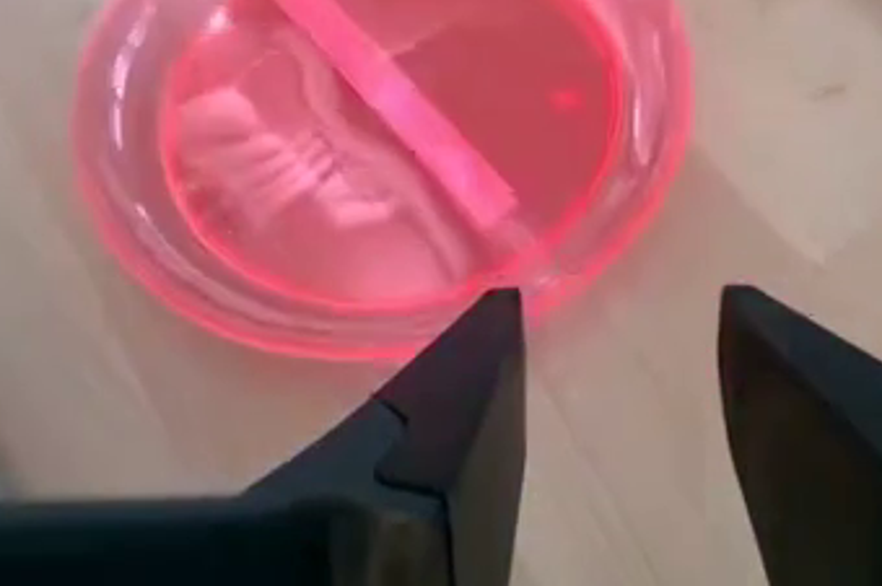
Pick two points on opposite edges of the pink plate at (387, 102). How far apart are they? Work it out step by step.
Actual span ~ 16.4 cm
Opposite edges: (86, 202), (673, 10)
Span in the image = sqrt((673 - 86)**2 + (202 - 10)**2) = 618 px
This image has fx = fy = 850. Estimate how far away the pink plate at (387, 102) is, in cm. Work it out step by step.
Distance from the camera = focal length * actual span / span in the image = 850 * 16.4 / 618 = 22.6 cm
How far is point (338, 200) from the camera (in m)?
0.21
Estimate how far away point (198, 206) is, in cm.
21.0
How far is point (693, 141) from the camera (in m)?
0.22
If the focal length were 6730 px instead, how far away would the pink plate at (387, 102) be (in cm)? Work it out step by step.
Distance from the camera = focal length * actual span / span in the image = 6730 * 16.4 / 618 = 178.6 cm
